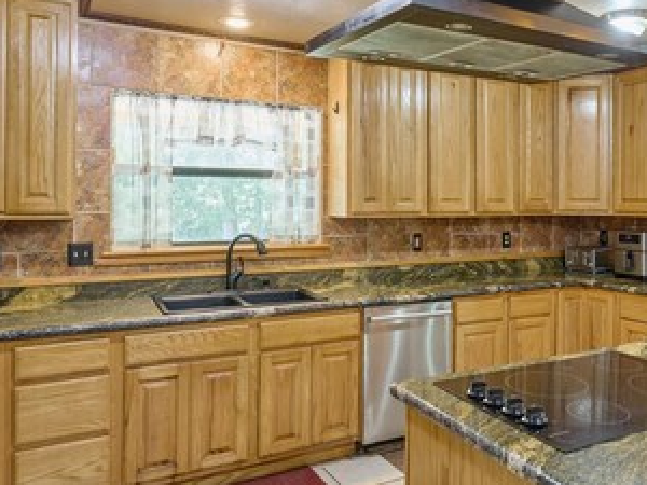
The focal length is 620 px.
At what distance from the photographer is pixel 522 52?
1.67m

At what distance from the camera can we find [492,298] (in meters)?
3.72

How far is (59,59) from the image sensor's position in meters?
3.07

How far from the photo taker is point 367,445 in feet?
11.5

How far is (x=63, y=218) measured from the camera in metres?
3.30

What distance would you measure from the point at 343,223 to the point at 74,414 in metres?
1.80

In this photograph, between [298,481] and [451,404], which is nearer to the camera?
[451,404]

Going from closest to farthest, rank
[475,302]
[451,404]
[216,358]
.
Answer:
[451,404]
[216,358]
[475,302]

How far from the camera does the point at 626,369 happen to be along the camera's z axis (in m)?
1.88

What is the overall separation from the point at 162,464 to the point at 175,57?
2101mm

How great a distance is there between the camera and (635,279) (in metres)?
3.89

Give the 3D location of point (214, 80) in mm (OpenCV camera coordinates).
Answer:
(-596, -933, 3672)

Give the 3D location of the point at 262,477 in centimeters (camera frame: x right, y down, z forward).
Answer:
(-28, 118, 333)

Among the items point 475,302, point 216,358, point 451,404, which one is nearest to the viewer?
point 451,404

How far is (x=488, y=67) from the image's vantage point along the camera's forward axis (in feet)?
6.27

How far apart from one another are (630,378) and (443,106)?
96.2 inches

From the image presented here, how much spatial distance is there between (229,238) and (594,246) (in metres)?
2.61

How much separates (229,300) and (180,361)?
1.97 feet

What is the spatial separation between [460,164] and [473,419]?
2656 mm

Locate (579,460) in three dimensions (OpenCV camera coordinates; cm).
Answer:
(53, 45, 125)

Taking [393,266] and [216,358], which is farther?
[393,266]

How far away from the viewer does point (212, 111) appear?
146 inches

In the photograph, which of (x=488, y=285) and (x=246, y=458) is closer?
(x=246, y=458)
